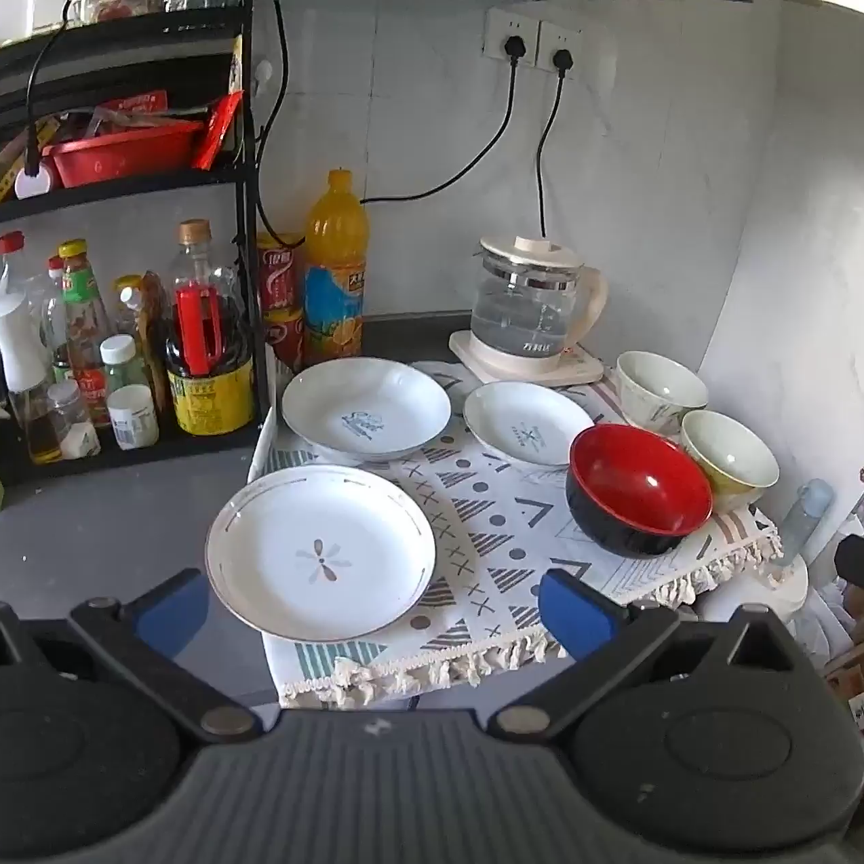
what depth is the patterned cloth at
Give it in cm.
Answer:
50.5
Range to the black rack near x=203, y=41? Give it in cm.
Answer:
41.3
In this picture, how far from the camera is the orange juice bottle? Give it in cm.
Answer:
57.7
Any idea how wide the orange juice bottle is? Give it in cm.
Answer:
7.3
What's the range from the camera to the white bowl near x=526, y=424? Give it in cm.
Answer:
64.3
